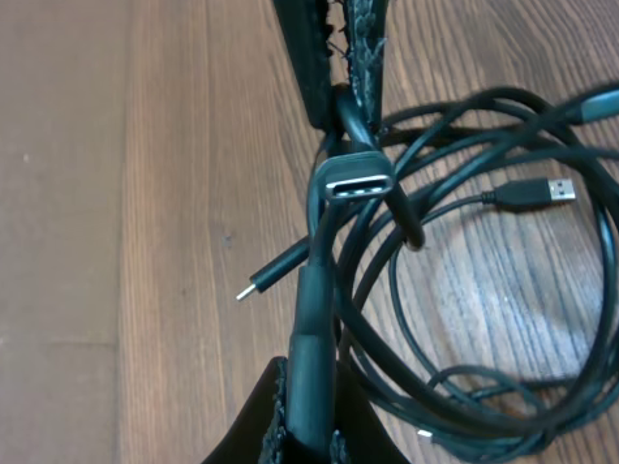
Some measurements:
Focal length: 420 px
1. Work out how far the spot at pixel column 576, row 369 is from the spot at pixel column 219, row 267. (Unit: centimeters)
28.9 centimeters
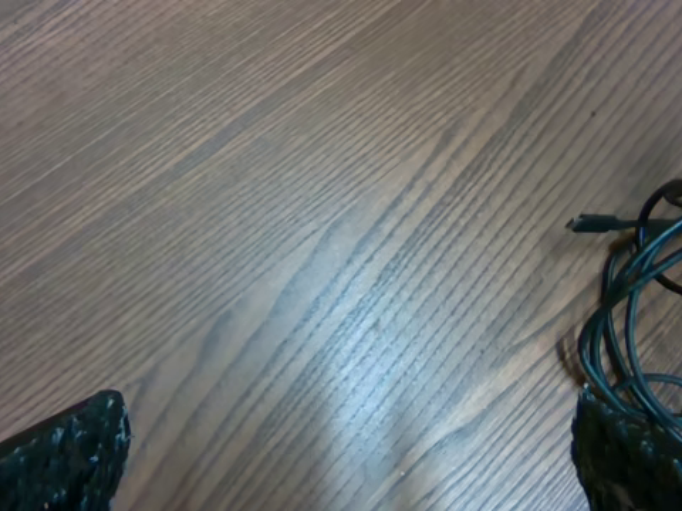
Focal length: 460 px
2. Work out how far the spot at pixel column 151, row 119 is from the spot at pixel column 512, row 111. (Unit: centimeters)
23.3 centimeters
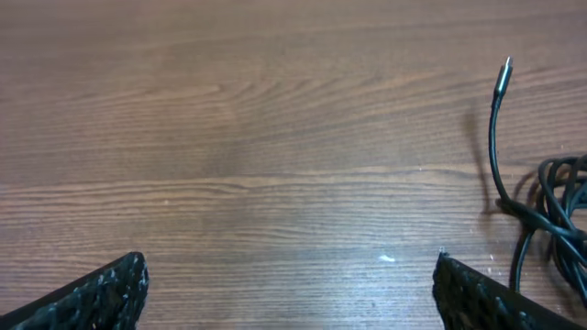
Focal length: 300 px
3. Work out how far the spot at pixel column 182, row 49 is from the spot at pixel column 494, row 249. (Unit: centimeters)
40.2 centimeters
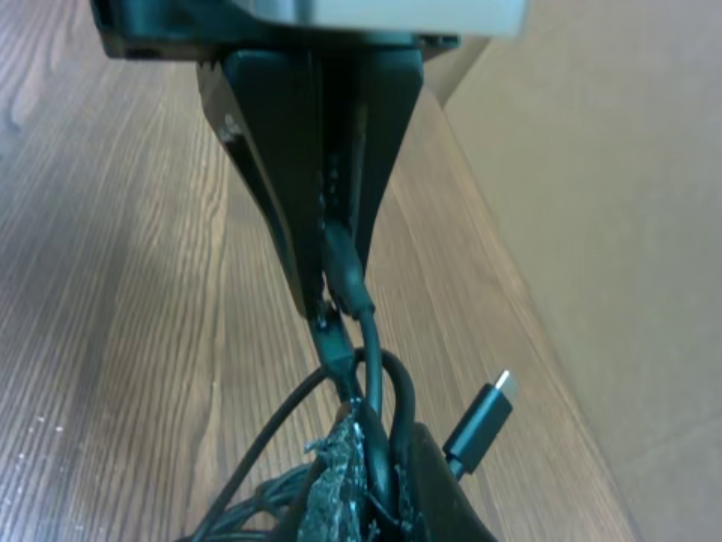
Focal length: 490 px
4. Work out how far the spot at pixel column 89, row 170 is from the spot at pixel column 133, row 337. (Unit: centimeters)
16.0 centimeters
